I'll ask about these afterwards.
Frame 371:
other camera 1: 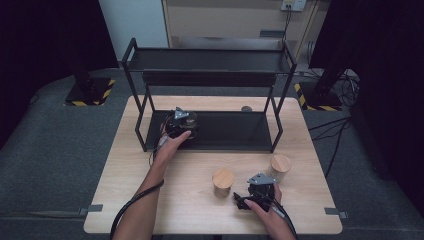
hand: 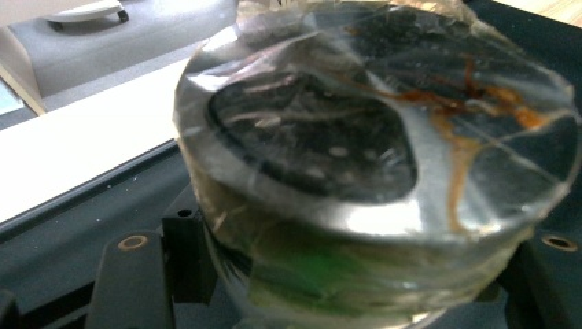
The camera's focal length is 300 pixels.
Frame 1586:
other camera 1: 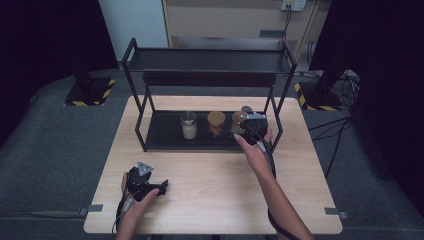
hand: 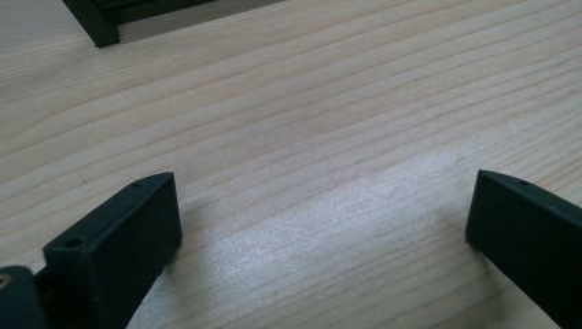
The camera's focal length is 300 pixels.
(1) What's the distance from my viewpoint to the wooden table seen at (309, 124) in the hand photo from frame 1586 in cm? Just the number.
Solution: 11.9
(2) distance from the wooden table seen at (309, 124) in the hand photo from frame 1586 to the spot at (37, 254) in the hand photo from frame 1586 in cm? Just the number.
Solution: 10.5
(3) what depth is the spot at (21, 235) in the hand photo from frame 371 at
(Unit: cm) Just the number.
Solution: 14.7
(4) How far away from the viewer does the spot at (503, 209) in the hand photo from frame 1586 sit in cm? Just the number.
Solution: 7.2
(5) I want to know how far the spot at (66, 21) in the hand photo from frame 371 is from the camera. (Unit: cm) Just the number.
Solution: 146.4
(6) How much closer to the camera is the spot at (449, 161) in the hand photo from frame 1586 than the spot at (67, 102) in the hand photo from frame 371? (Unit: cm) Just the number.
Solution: 104.1
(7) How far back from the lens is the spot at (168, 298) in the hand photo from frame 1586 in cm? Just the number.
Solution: 9.3
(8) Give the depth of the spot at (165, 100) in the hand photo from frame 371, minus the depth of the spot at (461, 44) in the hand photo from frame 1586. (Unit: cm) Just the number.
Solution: 9.7
